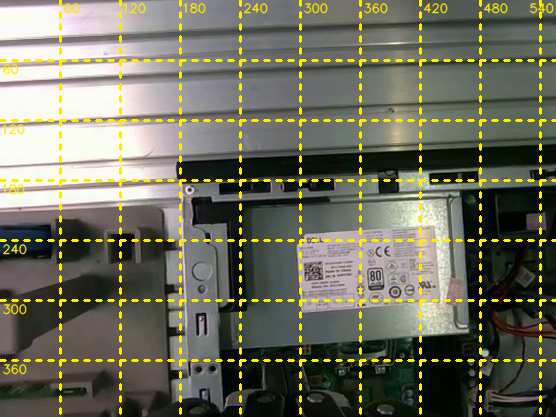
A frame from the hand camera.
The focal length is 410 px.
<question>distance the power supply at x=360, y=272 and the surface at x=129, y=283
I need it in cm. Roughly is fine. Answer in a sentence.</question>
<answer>The actual distance between the power supply at x=360, y=272 and the surface at x=129, y=283 is close to 23cm.</answer>
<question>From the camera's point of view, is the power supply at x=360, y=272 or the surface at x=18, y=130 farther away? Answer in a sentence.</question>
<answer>In this photo, of the surface at x=18, y=130 and the power supply at x=360, y=272, the more distant one is the surface at x=18, y=130.</answer>
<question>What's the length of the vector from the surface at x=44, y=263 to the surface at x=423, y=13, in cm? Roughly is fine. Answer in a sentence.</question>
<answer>The estimated distance from the surface at x=423, y=13 to the surface at x=44, y=263 is 43cm.</answer>
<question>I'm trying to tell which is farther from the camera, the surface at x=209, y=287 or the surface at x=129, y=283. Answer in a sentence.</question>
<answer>Between the surface at x=209, y=287 and the surface at x=129, y=283, the object deeper in the scene is the surface at x=129, y=283.</answer>
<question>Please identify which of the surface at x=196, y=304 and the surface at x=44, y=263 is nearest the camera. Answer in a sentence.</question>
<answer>Of the surface at x=196, y=304 and the surface at x=44, y=263, nearest the camera position is the surface at x=196, y=304.</answer>
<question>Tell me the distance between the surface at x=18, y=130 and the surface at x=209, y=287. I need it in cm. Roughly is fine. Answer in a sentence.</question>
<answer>The direct distance between the surface at x=18, y=130 and the surface at x=209, y=287 works out to 29cm.</answer>
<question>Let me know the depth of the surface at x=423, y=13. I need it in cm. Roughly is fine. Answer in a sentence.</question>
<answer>In camera coordinates, the surface at x=423, y=13 has a depth of 40cm.</answer>
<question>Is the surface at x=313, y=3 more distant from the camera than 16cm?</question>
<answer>Yes</answer>
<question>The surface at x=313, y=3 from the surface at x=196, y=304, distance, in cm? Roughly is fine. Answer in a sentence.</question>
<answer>A string stretched from the surface at x=313, y=3 to the surface at x=196, y=304 would measure 32cm.</answer>
